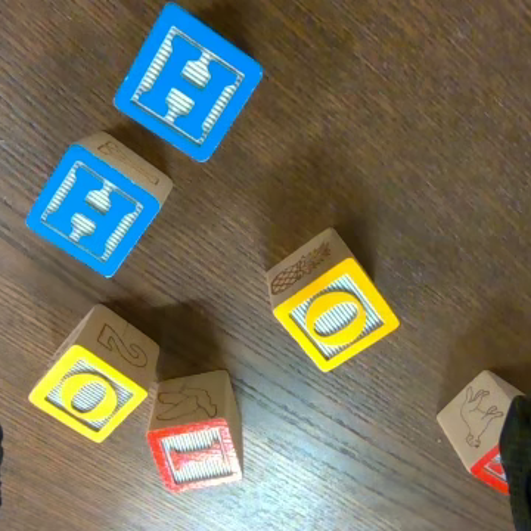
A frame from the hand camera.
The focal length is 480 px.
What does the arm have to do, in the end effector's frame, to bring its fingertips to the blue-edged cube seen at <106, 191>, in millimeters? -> left: 36; up: 32; forward: 60
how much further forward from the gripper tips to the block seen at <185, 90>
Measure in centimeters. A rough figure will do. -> 6
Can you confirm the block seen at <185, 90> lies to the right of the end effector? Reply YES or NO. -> NO
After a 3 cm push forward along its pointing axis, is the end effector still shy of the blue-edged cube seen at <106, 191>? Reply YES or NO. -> YES
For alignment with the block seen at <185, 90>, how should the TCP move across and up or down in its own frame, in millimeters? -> left: 13; up: 58
